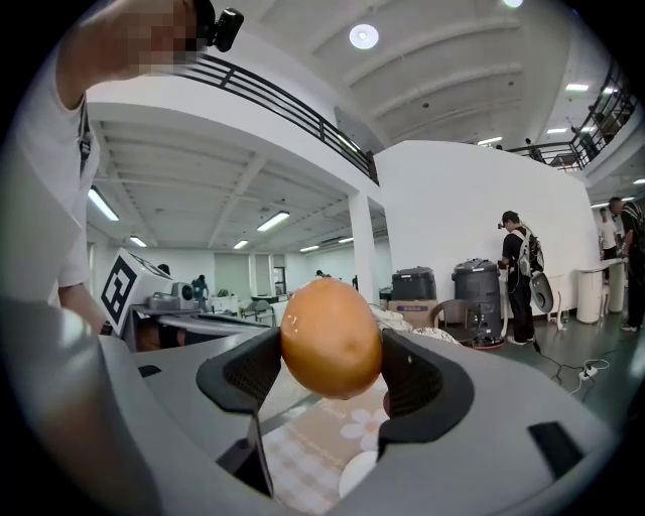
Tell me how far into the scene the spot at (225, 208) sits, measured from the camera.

roughly 2.50 meters

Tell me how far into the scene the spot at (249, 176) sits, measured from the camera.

roughly 1.66 meters

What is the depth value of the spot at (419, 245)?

roughly 2.33 meters

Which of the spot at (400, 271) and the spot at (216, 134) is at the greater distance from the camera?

the spot at (400, 271)

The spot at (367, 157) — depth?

roughly 3.11 meters

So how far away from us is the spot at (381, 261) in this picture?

roughly 5.16 meters

